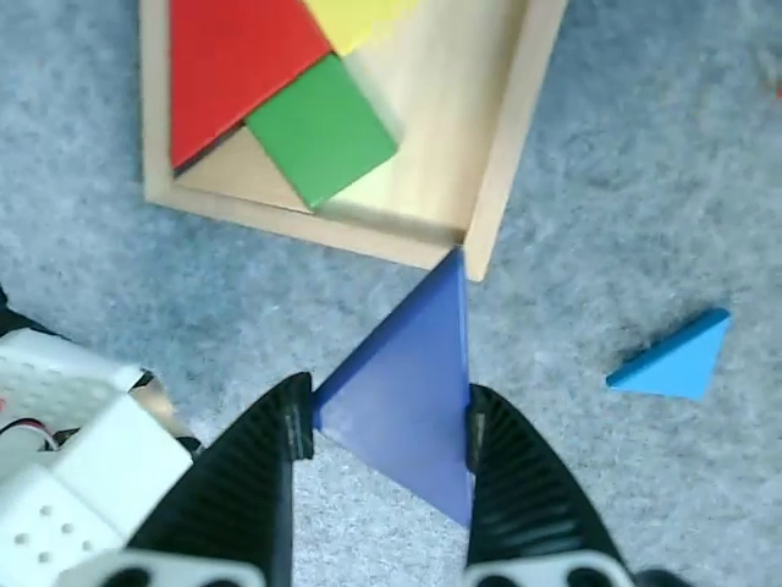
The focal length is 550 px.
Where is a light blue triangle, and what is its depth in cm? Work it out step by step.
Position in the image: (678, 357)
Opposite edges: (661, 338), (698, 398)
Apparent size = √((698 - 661)² + (398 - 338)²) = 70 px
Real size ≈ 2.6 cm
Depth = focal length × real size / apparent size = 550 × 2.6 / 70 = 20.4 cm
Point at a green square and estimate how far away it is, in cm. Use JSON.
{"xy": [320, 129], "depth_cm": 17.4}
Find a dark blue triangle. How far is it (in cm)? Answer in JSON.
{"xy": [403, 391], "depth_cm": 11.4}
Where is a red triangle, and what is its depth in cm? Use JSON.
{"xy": [233, 62], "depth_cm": 16.6}
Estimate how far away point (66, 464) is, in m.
0.197
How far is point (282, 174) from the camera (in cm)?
18.1
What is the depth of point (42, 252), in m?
0.212
